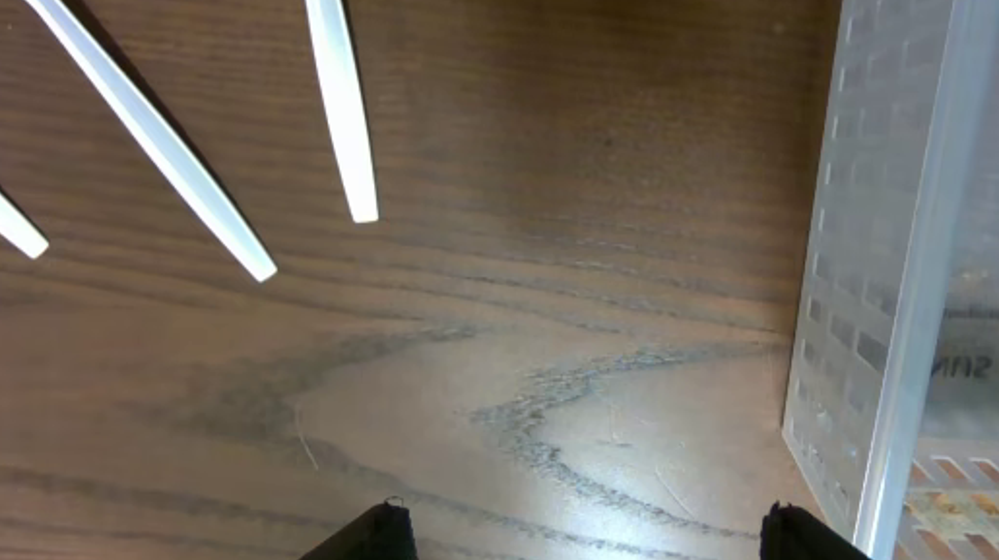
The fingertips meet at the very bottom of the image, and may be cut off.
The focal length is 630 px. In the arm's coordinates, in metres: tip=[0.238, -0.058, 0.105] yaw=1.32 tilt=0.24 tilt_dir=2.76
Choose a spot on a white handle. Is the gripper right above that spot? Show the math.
White handle: at (324, 2)
Where the gripper would land: (567, 341)
Gap right in the picture ≈ -0.072 m
Gap up in the picture ≈ 0.102 m
Picture right, in the arm's axes = (cos(yaw), sin(yaw)) = (cos(1.32), sin(1.32)) = (0.248, 0.969)
Picture up, in the arm's axes = (-sin(yaw), cos(yaw)) = (-0.969, 0.248)
Move = gap right × picture right + gap up × picture up = -0.072 × (0.248, 0.969) + 0.102 × (-0.969, 0.248) = (-0.117, -0.044) m
Target = tip + move = (0.238, -0.058) + (-0.117, -0.044) = (0.121, -0.102) m
Distance to move = √((-0.117)² + (-0.044)²) = 0.125 m
Lined up (within 0.02 m)? 0.125 ≥ 0.02, so no
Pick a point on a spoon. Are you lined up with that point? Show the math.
Spoon: at (169, 152)
Where the gripper would land: (567, 341)
Gap right in the picture ≈ -0.124 m
Gap up in the picture ≈ 0.060 m
Picture right, in the arm's axes = (cos(yaw), sin(yaw)) = (cos(1.32), sin(1.32)) = (0.248, 0.969)
Picture up, in the arm's axes = (-sin(yaw), cos(yaw)) = (-0.969, 0.248)
Move = gap right × picture right + gap up × picture up = -0.124 × (0.248, 0.969) + 0.060 × (-0.969, 0.248) = (-0.089, -0.105) m
Target = tip + move = (0.238, -0.058) + (-0.089, -0.105) = (0.149, -0.163) m
Distance to move = √((-0.089)² + (-0.105)²) = 0.138 m
Lined up (within 0.02 m)? 0.138 ≥ 0.02, so no
